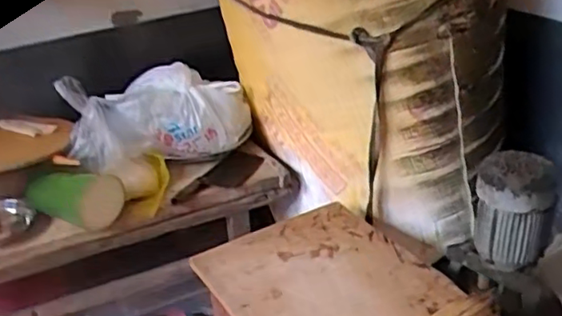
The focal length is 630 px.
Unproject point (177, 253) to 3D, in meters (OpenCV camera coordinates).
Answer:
(-0.249, 0.228, 1.515)

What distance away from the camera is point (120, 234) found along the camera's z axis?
1.404 m

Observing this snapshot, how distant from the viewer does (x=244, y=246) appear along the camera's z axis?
4.378 feet

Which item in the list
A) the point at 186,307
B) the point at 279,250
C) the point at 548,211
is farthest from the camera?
the point at 186,307

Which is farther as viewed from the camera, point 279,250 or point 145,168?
point 145,168

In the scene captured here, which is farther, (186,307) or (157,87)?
(186,307)

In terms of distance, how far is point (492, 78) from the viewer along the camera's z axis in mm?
1411

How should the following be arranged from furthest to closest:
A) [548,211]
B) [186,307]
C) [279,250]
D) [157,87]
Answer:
[186,307] > [157,87] > [279,250] > [548,211]

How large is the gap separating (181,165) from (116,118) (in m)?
0.198

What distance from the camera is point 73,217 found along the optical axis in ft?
4.380

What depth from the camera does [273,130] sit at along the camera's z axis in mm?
1598

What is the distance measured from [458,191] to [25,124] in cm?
101.7

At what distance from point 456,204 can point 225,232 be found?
552 millimetres

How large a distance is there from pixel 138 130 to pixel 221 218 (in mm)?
288

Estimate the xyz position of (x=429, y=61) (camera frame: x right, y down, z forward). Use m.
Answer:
(0.317, -0.206, 1.349)

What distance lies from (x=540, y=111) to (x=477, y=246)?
52.2cm

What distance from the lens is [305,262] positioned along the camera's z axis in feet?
4.272

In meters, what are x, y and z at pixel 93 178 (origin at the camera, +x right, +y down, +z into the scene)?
(-0.391, 0.043, 1.317)

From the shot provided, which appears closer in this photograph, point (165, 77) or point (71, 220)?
point (71, 220)

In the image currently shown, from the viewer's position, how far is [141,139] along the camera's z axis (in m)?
1.516

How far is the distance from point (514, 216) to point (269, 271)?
1.596 feet

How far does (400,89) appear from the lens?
1.386 metres

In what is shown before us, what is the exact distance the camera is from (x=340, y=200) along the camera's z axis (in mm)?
1572
